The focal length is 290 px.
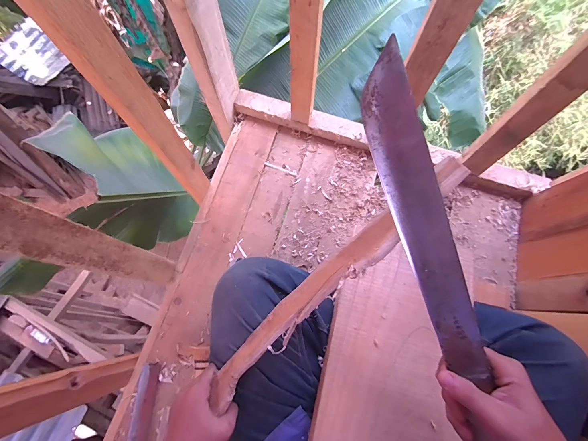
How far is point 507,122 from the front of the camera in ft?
1.625

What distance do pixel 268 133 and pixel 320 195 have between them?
204mm

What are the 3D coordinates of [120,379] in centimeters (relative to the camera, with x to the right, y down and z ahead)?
(-32.4, 29.8, 54.0)

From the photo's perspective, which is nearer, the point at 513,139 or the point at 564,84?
the point at 564,84

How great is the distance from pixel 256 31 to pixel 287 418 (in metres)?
1.362

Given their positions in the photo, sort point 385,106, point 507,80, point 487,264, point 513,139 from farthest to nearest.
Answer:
1. point 507,80
2. point 487,264
3. point 513,139
4. point 385,106

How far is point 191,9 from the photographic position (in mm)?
446

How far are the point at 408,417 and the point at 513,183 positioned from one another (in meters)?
0.547

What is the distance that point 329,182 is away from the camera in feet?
2.249

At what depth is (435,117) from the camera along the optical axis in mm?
1863

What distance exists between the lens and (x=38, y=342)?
4.563 ft

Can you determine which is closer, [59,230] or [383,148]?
[383,148]

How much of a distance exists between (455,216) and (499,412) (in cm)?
48.0

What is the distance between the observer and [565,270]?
48.3 centimetres

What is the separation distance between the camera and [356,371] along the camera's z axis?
0.382m

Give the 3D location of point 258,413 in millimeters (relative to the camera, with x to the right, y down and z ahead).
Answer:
(-48, 257, 384)

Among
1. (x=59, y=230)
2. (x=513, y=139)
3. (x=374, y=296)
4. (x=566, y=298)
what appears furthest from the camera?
(x=513, y=139)

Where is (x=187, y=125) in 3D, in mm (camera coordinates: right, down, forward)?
(-566, -503, 1529)

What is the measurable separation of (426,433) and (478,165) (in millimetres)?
513

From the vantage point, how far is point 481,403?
25.1 centimetres

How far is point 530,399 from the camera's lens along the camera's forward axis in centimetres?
25.2

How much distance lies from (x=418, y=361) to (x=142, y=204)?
38.51 inches

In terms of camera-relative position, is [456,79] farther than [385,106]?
Yes
